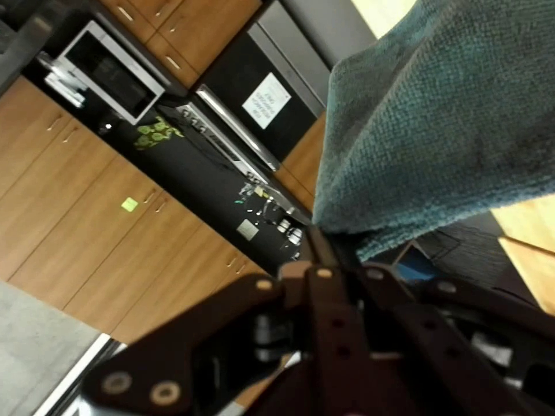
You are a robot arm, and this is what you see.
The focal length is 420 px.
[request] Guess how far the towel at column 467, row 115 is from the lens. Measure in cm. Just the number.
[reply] 15
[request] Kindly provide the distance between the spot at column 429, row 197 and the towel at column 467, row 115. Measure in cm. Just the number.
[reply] 3
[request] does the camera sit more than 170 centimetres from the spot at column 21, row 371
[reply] yes
